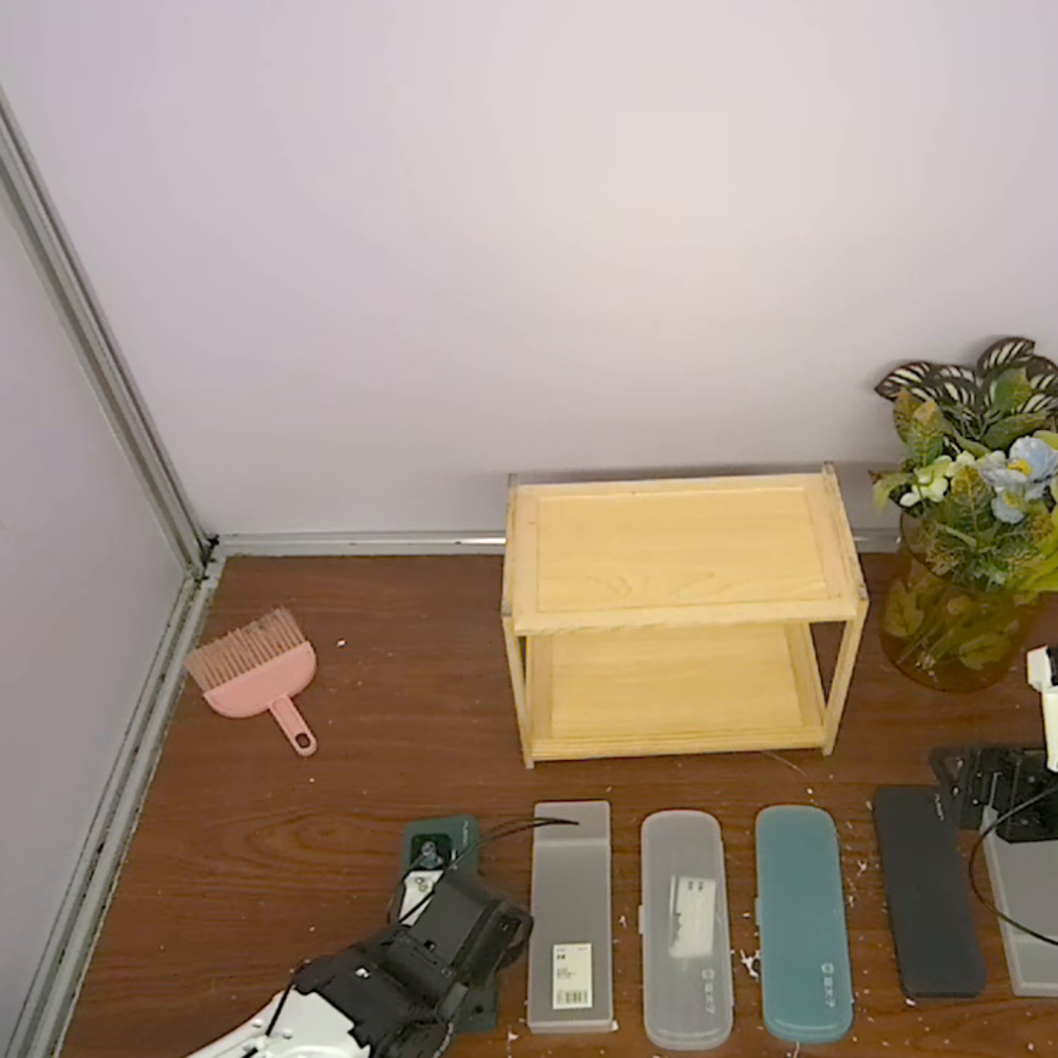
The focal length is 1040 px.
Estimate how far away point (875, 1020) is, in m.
0.875
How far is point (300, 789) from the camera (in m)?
1.033
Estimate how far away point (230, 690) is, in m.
1.100
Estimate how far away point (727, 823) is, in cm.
98.5
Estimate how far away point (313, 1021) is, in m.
0.594
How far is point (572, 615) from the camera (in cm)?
88.5
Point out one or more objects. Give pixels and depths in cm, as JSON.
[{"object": "teal pencil case", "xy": [797, 847], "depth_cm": 97.4}, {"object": "rounded translucent pencil case", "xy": [685, 926], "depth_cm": 90.8}, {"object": "black pencil case", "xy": [931, 921], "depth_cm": 92.4}, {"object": "tall translucent white pencil case", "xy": [1041, 898], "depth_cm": 92.5}]
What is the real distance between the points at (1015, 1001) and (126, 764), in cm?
91.0
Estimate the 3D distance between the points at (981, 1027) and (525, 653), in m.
0.565
